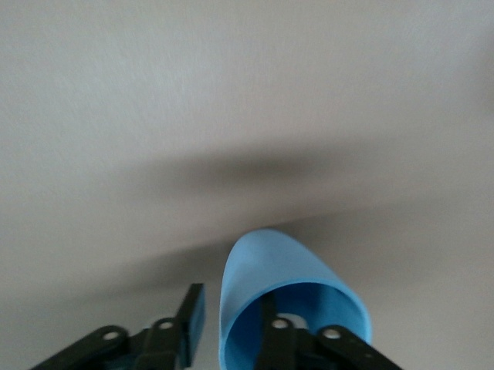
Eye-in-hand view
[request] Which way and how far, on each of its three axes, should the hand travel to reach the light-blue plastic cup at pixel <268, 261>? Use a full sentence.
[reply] Expressed in the hand's own frame, the displacement to the light-blue plastic cup at pixel <268, 261> is 1 inch to the right, 1 inch up and 1 inch forward.
